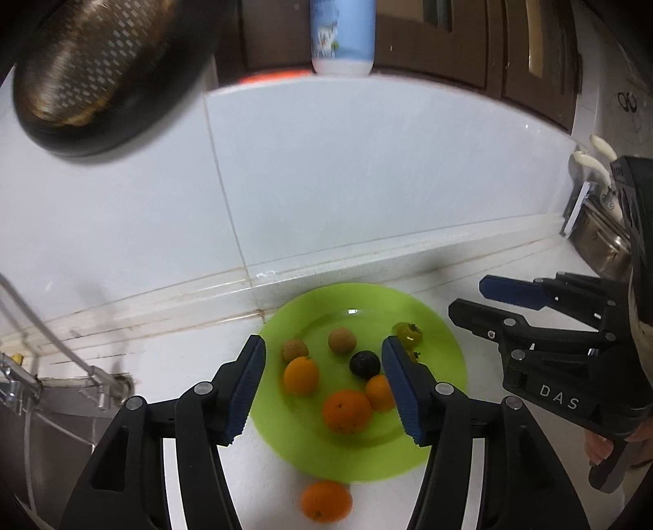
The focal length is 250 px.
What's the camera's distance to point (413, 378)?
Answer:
about 84mm
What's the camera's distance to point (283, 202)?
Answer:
about 228mm
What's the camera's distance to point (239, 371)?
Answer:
about 89mm
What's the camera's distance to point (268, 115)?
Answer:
about 168mm
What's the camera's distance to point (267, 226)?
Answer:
about 241mm
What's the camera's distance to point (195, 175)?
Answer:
about 183mm
